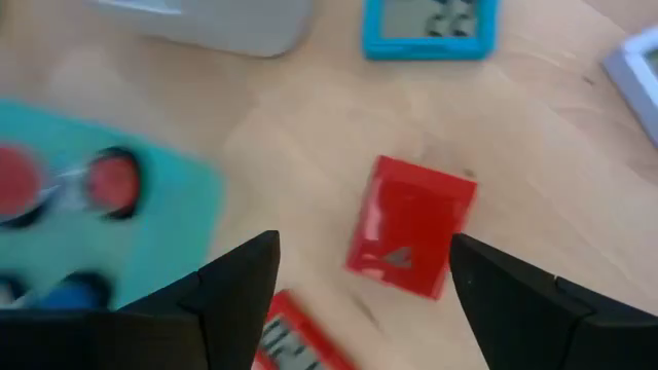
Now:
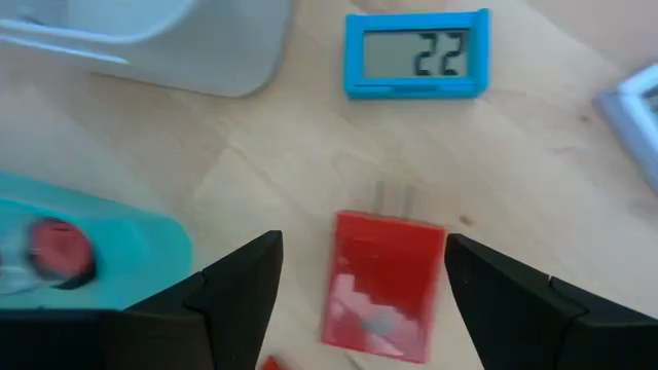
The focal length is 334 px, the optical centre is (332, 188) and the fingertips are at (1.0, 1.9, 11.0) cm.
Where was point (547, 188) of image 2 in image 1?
[550, 146]
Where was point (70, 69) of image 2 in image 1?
[123, 32]
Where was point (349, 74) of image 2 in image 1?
[367, 34]
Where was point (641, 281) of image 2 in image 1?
[638, 237]
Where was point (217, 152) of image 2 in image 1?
[247, 107]
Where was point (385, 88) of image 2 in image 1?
[400, 48]
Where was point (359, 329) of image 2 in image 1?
[382, 261]
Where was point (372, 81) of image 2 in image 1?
[388, 41]
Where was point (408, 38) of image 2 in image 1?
[423, 2]
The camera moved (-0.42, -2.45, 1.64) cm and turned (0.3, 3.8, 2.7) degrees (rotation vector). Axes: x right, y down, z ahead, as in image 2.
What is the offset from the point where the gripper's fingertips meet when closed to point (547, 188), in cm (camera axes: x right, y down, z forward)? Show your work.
Same point in image 1: (550, 146)
Lens distortion: small
With the camera's turn undone = (550, 146) rotated by (-0.3, -3.8, -2.7) degrees = (517, 140)
Parallax in y = 140 − 188 = -48 px
Pixels from centre = 140 − 188 = -48 px
Depth = (focal length × move down − pixels from centre × move ahead) ÷ parallax = (334 × (-2.45) − (-48) × 1.64) ÷ (-48) = (-818.3 − (-78.72)) ÷ (-48) = -739.58 ÷ (-48) = 15.4 cm
Right of the camera = (x − centre x) × depth ÷ focal length = (547 − 332) × 15.4 ÷ 334 = 9.9 cm
Down from the camera = (y − centre y) × depth ÷ focal length = (188 − 188) × 15.4 ÷ 334 = 0.0 cm
From the fingertips = (right, down, depth) − fingertips = (9.9, 0.0, 15.4) − (1.0, 1.9, 11.0) = (8.9, -1.9, 4.4) cm
Is that point where the fingertips would close? no
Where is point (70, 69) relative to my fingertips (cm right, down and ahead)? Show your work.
Same point in image 1: (123, 32)
Lens distortion: small
With the camera's turn undone = (123, 32) rotated by (-0.3, -3.8, -2.7) degrees = (84, 38)
Parallax in y = 38 − 69 = -31 px
Pixels from centre = 38 − 188 = -150 px
Depth = (focal length × move down − pixels from centre × move ahead) ÷ parallax = (334 × (-2.45) − (-150) × 1.64) ÷ (-31) = (-818.3 − (-246)) ÷ (-31) = -572.3 ÷ (-31) = 18.5 cm
Right of the camera ≈ -14.7 cm
Down from the camera ≈ -6.7 cm
From the fingertips = (right, down, depth) − fingertips = (-14.7, -6.7, 18.5) − (1.0, 1.9, 11.0) = (-15.7, -8.6, 7.5) cm
Is that point where the fingertips would close? no
